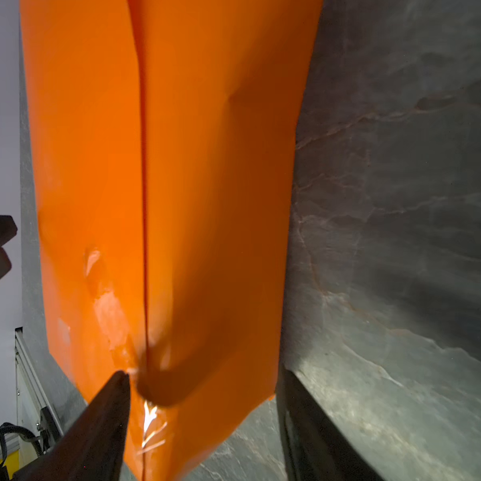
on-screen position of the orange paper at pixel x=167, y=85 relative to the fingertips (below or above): above
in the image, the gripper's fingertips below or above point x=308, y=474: above
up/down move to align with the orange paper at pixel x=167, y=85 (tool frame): up 8.7 cm
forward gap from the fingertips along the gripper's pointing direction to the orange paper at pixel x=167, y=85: 2.6 cm
